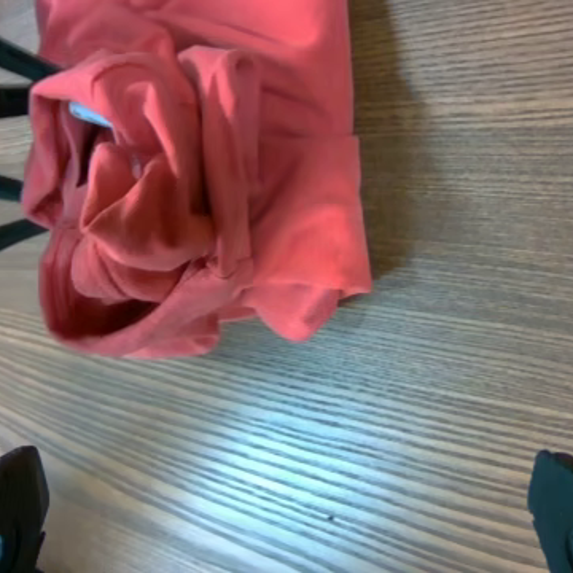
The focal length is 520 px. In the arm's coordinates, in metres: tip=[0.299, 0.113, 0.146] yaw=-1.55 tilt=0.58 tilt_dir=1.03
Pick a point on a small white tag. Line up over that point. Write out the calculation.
Small white tag: pixel (78, 110)
Where the gripper would land: (470, 323)
Error right in the picture ≈ -0.135 m
Error up in the picture ≈ 0.089 m
Picture right, in the arm's axes = (cos(yaw), sin(yaw)) = (cos(-1.55), sin(-1.55)) = (0.021, -1.000)
Picture up, in the arm's axes = (-sin(yaw), cos(yaw)) = (1.000, 0.021)
Move = error right × picture right + error up × picture up = -0.135 × (0.021, -1.000) + 0.089 × (1.000, 0.021) = (0.086, 0.137) m
Goal = tip + move = (0.299, 0.113) + (0.086, 0.137) = (0.385, 0.250) m
Length of the move = √(0.086² + 0.137²) = 0.162 m
Lined up already (within 0.02 m)? 0.162 ≥ 0.02, so no
